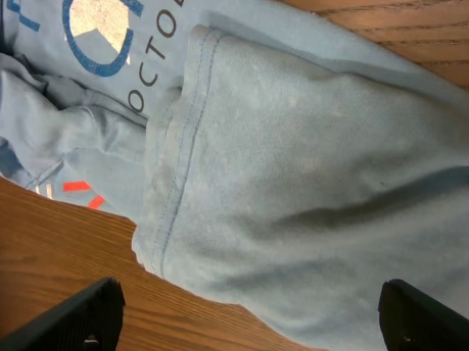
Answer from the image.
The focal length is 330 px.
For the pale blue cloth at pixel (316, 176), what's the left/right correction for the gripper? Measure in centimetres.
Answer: 3.5 right
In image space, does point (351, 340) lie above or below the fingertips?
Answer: below
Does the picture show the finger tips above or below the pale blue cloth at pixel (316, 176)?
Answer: below
